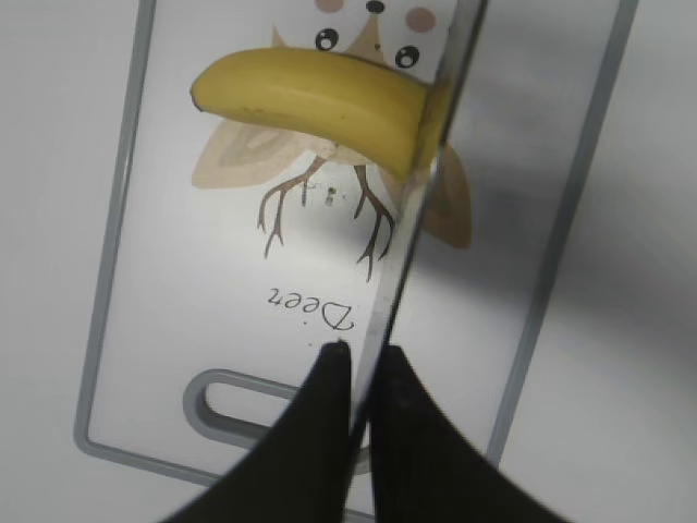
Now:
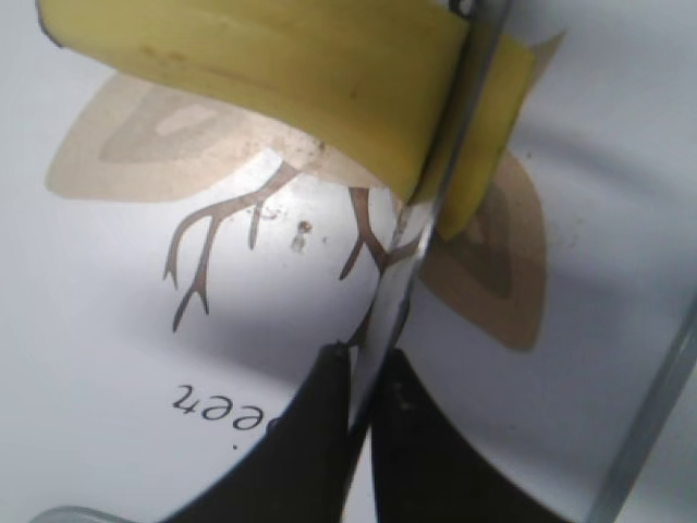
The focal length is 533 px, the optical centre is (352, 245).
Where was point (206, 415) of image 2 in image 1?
[287, 305]
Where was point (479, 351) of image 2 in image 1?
[439, 252]
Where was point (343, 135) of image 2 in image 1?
[343, 137]
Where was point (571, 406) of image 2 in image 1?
[498, 280]
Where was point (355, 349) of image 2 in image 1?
[367, 258]
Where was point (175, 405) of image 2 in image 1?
[269, 301]
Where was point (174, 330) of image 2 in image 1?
[265, 257]
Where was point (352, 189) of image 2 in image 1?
[356, 166]
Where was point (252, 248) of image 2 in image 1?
[304, 206]
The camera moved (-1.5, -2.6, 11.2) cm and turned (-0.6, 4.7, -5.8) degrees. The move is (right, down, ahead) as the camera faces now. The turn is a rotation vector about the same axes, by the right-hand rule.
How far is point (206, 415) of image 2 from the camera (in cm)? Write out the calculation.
Match in image 1: (287, 305)
Lens distortion: small
Corrected for the turn = (287, 305) rotated by (0.6, -4.7, 5.8) degrees = (237, 291)
Disparity in y = 291 - 415 = -124 px
Pixels from centre = 291 - 245 = 46 px
Depth = (focal length * move down - pixels from centre * move ahead) / disparity = (533 * (-2.6) - 46 * 11.2) / (-124) = (-1385.8 - 515.2) / (-124) = -1901 / (-124) = 15.3 cm
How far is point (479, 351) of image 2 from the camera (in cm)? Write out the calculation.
Match in image 1: (439, 252)
Lens distortion: small
Corrected for the turn = (439, 252) rotated by (0.6, -4.7, 5.8) degrees = (394, 253)
Disparity in y = 253 - 351 = -98 px
Pixels from centre = 253 - 245 = 8 px
Depth = (focal length * move down - pixels from centre * move ahead) / disparity = (533 * (-2.6) - 8 * 11.2) / (-98) = (-1385.8 - 89.6) / (-98) = -1475.4 / (-98) = 15.1 cm
